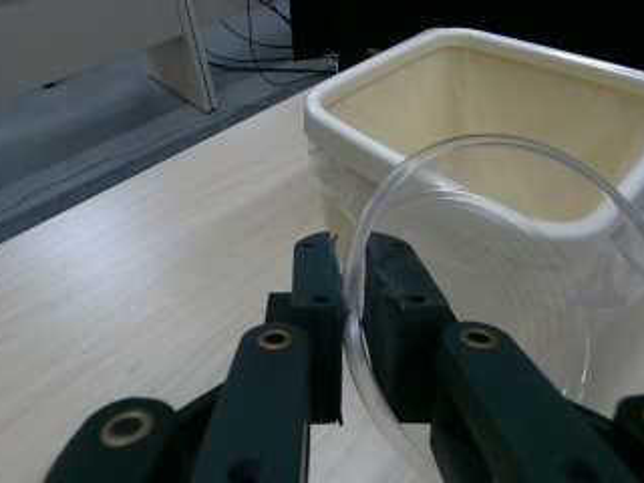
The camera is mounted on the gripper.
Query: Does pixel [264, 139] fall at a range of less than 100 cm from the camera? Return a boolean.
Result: true
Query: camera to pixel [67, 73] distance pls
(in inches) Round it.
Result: around 56 in
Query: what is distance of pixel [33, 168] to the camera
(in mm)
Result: around 1642 mm
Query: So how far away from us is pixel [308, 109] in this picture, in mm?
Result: around 223 mm
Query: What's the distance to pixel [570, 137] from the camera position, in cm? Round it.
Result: around 28 cm
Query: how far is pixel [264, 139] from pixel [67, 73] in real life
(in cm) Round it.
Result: around 129 cm
